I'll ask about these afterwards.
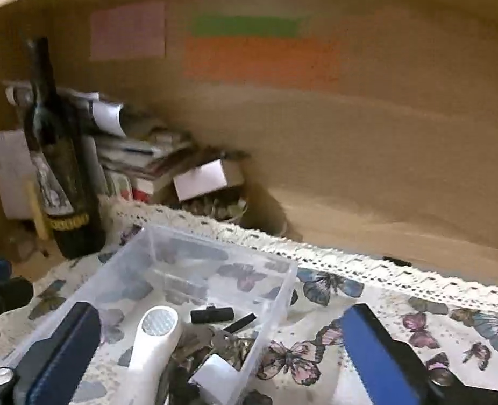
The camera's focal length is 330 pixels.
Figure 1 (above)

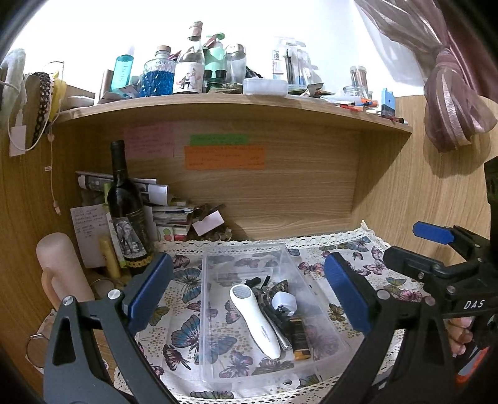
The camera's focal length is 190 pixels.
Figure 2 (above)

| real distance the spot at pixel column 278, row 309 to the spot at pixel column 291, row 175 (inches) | 14.2 |
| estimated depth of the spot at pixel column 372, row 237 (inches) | 18.5 |
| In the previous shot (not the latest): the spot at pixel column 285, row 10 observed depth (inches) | 14.0 |
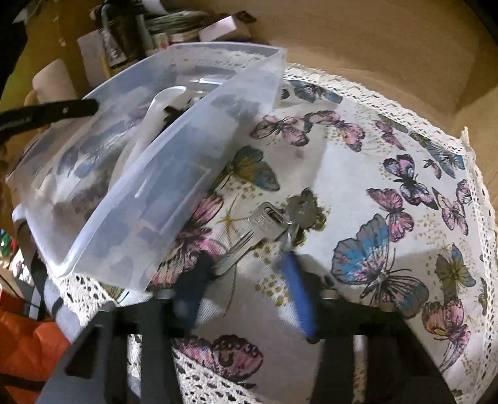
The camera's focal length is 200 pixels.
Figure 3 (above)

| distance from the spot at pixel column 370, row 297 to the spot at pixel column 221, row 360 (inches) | 4.0 |
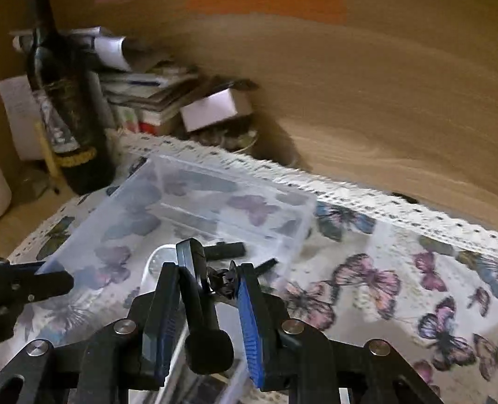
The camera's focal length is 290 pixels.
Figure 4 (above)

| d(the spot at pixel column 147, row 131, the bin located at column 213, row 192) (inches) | 5.0 |
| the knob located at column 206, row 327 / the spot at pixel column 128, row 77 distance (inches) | 12.8 |
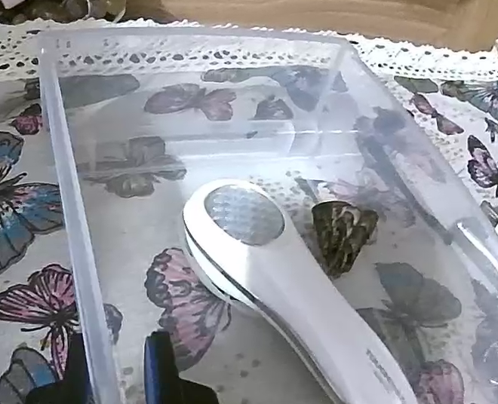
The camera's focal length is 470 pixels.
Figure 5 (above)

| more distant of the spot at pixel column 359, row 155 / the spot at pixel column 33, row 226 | spot at pixel column 359, row 155 |
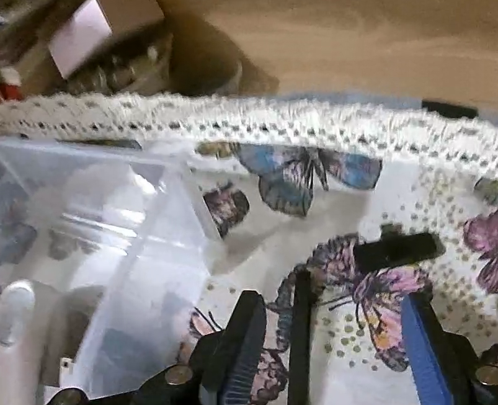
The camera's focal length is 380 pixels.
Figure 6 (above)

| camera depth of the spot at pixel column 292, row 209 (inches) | 8.6 |
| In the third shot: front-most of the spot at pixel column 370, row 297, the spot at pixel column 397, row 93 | spot at pixel column 370, row 297 |
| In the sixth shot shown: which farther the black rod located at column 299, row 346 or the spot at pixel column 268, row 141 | spot at pixel column 268, row 141 |
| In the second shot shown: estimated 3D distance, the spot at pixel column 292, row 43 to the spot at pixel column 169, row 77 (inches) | 13.5 |
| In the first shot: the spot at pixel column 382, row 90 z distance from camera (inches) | 14.3 |
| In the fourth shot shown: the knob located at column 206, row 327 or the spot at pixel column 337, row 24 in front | knob located at column 206, row 327 |
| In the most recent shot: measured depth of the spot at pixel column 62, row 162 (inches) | 7.5 |
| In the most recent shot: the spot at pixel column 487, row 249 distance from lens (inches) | 6.8 |
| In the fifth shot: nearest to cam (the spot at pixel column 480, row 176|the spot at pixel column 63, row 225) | spot at pixel column 63, row 225 |
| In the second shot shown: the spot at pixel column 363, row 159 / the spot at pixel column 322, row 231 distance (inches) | 10.7 |
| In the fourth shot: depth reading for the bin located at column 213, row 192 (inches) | 11.9 |
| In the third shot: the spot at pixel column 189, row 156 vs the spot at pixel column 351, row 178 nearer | spot at pixel column 189, row 156 |
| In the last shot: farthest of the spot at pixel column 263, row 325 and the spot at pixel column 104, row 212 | spot at pixel column 104, row 212 |
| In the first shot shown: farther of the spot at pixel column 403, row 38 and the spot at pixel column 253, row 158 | spot at pixel column 253, row 158 |
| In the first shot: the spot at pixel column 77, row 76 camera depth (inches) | 19.5 |
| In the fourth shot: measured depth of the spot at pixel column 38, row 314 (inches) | 7.9 |
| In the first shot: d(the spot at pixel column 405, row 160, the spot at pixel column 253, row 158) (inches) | 8.1 |
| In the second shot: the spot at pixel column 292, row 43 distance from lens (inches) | 14.4 |
